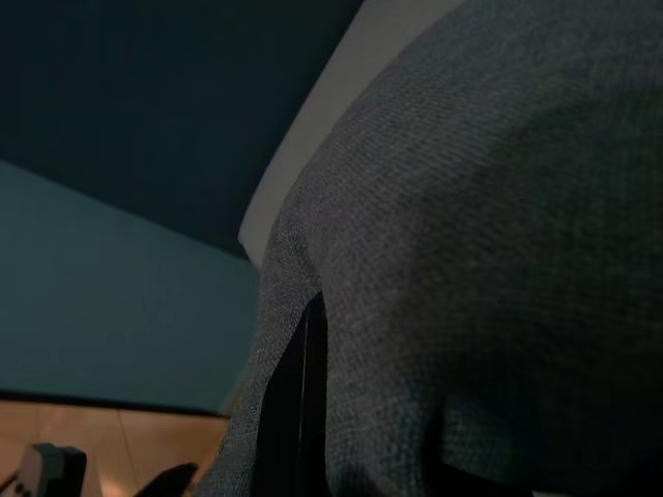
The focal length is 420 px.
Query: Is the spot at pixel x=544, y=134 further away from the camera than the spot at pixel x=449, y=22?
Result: no
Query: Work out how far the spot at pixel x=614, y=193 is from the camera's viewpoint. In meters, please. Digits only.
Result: 0.071
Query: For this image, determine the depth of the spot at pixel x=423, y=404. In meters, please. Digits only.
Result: 0.063
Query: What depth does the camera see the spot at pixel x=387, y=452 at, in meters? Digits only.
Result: 0.063
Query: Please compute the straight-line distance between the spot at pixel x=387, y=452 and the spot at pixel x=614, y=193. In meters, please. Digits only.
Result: 0.057
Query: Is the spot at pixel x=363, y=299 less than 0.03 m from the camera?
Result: no
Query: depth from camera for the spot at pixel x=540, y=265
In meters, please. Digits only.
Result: 0.068
